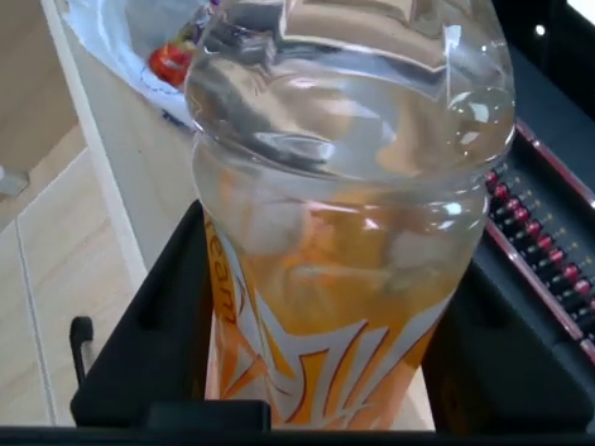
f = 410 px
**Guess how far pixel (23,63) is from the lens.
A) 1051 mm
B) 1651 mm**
A)

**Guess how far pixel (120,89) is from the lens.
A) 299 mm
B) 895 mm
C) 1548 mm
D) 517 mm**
D)

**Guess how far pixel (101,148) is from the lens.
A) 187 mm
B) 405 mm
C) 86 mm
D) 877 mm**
B)

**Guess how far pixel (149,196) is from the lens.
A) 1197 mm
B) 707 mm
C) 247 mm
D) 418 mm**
D)

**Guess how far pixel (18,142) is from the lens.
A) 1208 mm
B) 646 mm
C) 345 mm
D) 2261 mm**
A)

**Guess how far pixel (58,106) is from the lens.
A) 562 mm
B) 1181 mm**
B)

